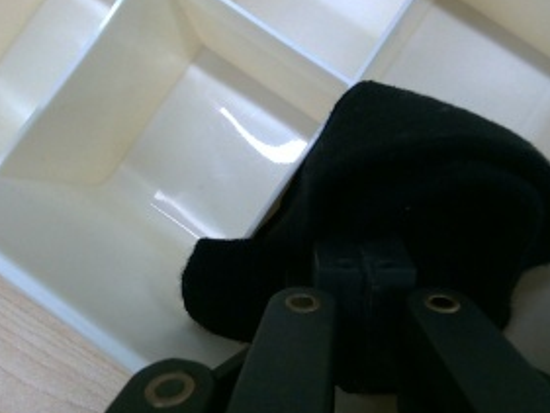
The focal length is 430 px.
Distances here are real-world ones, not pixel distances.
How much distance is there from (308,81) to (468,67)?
0.214 ft

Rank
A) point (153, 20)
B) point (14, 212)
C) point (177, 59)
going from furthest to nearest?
point (177, 59), point (153, 20), point (14, 212)

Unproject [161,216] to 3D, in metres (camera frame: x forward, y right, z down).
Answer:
(0.146, -0.038, 0.003)

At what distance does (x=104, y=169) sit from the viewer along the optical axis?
14.2 centimetres

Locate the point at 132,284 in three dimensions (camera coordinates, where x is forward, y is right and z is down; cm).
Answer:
(9.8, -3.2, 1.7)

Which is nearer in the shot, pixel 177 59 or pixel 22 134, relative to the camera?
pixel 22 134

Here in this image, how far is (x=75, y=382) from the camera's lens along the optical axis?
14.9 centimetres

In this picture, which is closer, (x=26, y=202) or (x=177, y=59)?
(x=26, y=202)

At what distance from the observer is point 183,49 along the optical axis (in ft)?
0.457

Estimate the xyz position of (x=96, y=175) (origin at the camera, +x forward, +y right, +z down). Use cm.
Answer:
(14.0, -5.6, -1.0)

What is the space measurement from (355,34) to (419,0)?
0.102ft

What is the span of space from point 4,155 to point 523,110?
151mm

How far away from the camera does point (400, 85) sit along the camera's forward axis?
0.464 ft

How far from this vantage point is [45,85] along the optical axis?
15.4 cm

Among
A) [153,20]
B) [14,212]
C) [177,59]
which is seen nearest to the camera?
[14,212]

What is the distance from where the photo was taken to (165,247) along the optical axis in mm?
141

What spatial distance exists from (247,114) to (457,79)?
72 mm

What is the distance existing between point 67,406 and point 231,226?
8.3 cm

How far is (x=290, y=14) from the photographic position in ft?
0.484

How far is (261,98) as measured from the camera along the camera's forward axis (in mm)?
146

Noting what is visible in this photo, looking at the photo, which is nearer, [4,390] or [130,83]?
[130,83]

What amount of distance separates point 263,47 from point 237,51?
0.070 ft

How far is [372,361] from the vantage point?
0.259ft
